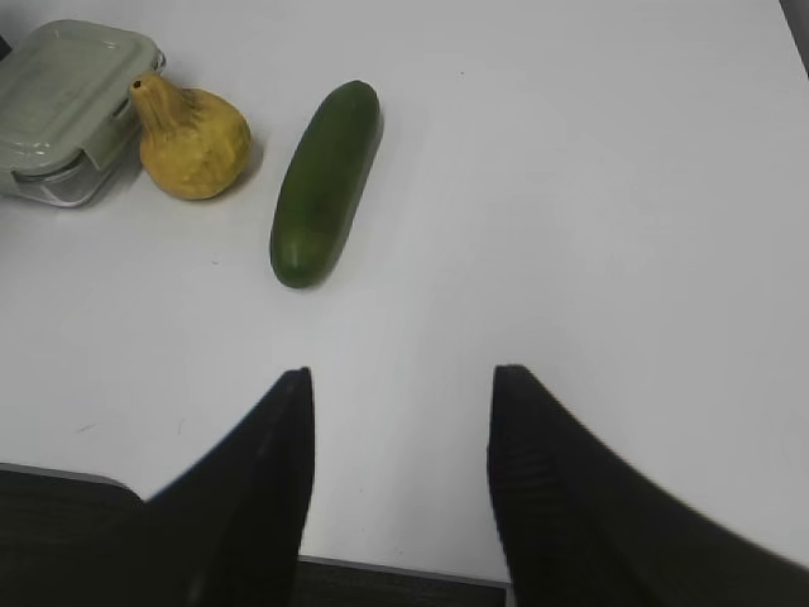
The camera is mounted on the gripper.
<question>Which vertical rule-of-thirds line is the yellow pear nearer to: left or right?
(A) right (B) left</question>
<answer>(B) left</answer>
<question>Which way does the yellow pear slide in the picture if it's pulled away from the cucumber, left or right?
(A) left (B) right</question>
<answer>(A) left</answer>
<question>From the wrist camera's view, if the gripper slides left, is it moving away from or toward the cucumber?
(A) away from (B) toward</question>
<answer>(B) toward</answer>
